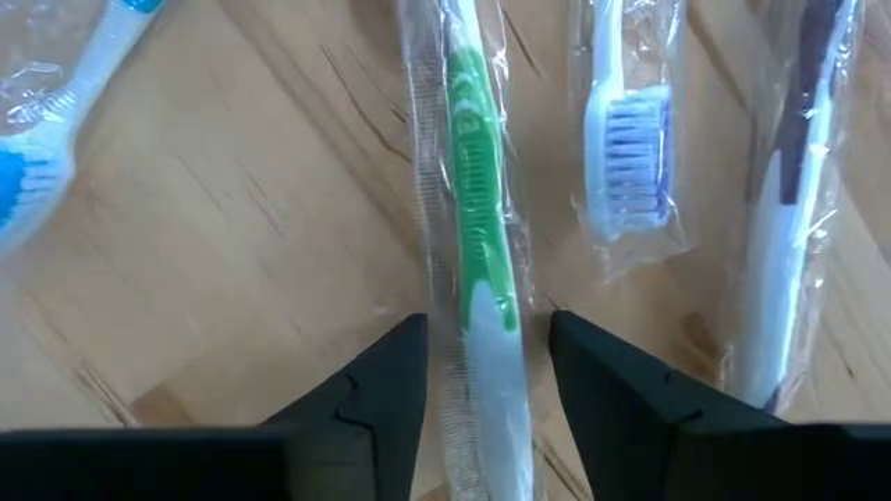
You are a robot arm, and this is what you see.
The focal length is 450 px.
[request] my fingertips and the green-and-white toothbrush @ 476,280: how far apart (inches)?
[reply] 1.0in
